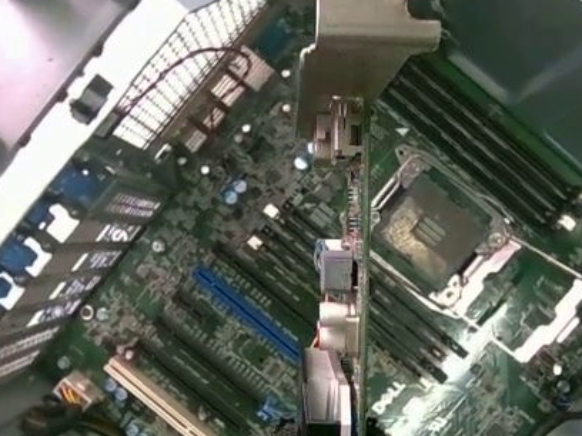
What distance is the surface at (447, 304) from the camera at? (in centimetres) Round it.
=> 35 centimetres
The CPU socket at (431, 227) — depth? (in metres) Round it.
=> 0.36 metres
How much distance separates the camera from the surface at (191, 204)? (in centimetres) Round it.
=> 37 centimetres
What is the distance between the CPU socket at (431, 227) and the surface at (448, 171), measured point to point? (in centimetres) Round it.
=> 4 centimetres
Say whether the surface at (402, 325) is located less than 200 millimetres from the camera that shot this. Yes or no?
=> No
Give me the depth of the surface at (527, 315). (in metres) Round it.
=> 0.36 metres
